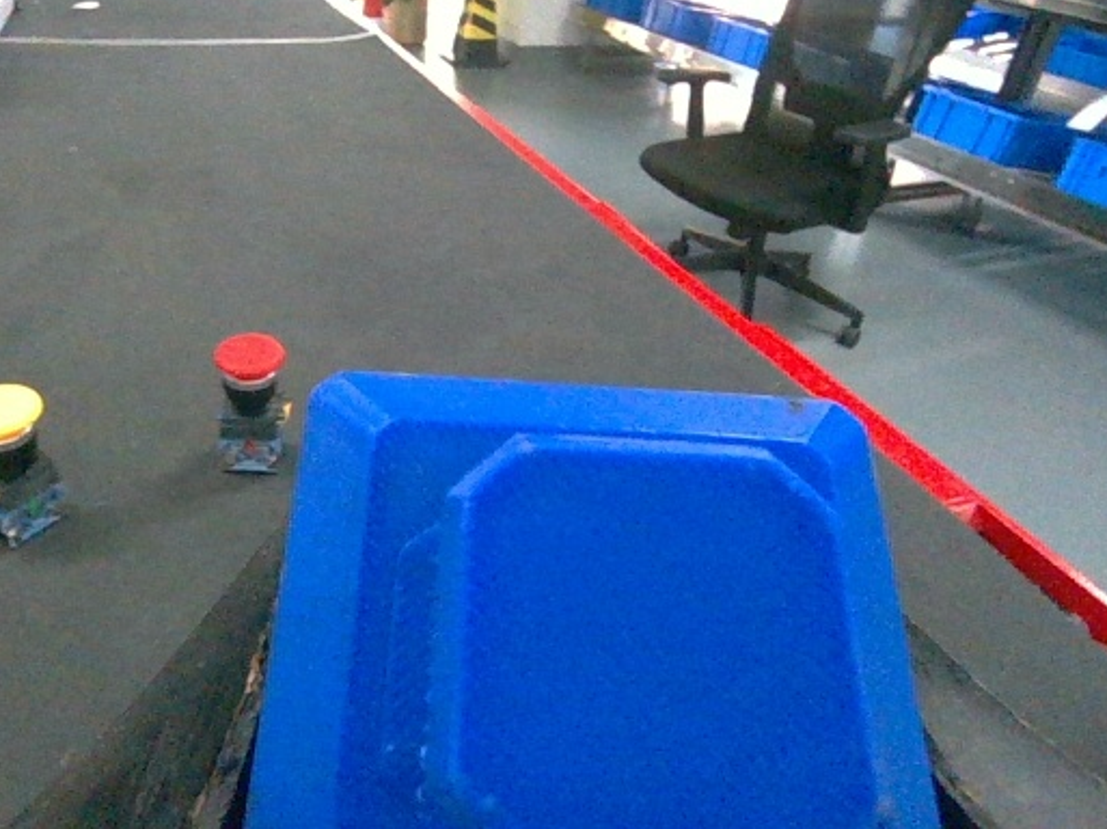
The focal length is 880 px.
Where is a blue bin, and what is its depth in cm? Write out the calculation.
Pixel: (542, 579)
Opposite edges: (279, 601), (896, 601)
Size in the image = 896 - 279 = 617 px
True size ≈ 4.6 cm
Distance = focal length · true size / size in the image = 880 · 4.6 / 617 = 6.6 cm
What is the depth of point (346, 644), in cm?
6.2
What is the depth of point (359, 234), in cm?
82.8
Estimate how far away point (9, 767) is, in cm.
35.2
